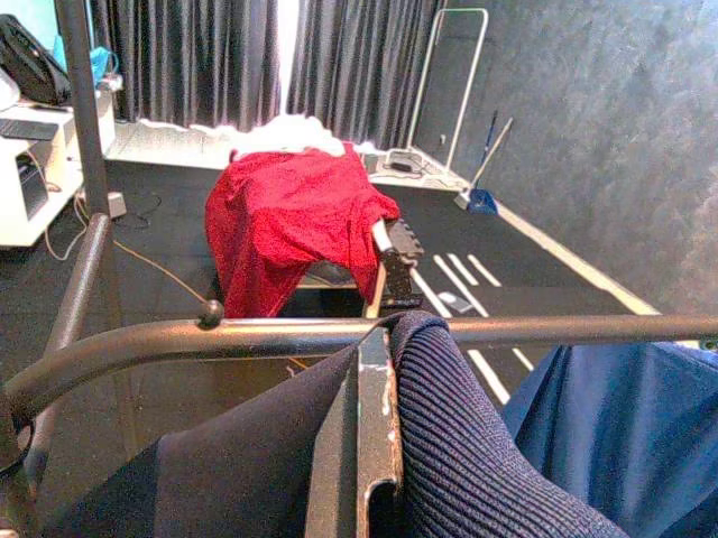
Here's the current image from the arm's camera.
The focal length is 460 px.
> point (681,185) or point (318,196) nearer to camera
Point (318,196)
> point (331,396) or point (285,185) nearer to camera
Point (331,396)
> point (359,168) or point (342,378) nearer to camera
Point (342,378)
> Camera distance of point (454,350) in metres?
Approximately 0.08m
> Quick check: how far is point (454,350) from point (342,378) in metres?
Approximately 0.03m
